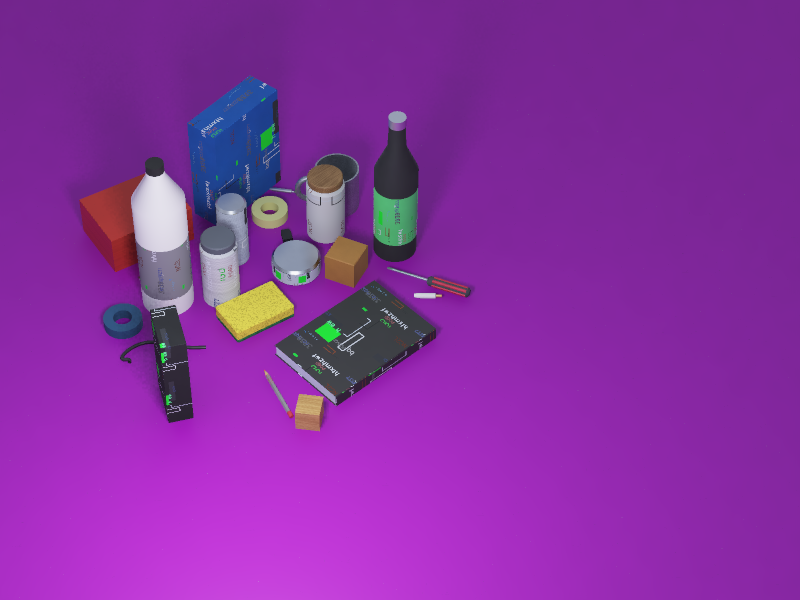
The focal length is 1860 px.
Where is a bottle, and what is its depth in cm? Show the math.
Position in the image: (162, 240)
Endpoints: (135, 238), (188, 233)
Span in pixels = √((188 - 135)² + (238 - 233)²) = 53 px
Physical span ≈ 8.6 cm
Distance from the camera = focal length × physical span / span in pixels = 1860 × 8.6 / 53 = 301.8 cm
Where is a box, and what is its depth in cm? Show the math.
Position in the image: (172, 363)
Endpoints: (156, 365), (187, 362)
Span in pixels = √((187 - 156)² + (365 - 362)²) = 31 px
Physical span ≈ 5.0 cm
Distance from the camera = focal length × physical span / span in pixels = 1860 × 5.0 / 31 = 300.0 cm
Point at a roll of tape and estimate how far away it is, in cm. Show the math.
Position in the image: (123, 328)
Endpoints: (103, 321), (142, 321)
Span in pixels = 142 - 103 = 39 px
Physical span ≈ 6.5 cm
Distance from the camera = focal length × physical span / span in pixels = 1860 × 6.5 / 39 = 310.0 cm
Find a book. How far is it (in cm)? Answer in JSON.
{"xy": [355, 342], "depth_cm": 310.1}
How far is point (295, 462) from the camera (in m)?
2.953
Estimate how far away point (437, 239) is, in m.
3.307
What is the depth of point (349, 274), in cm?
320.0
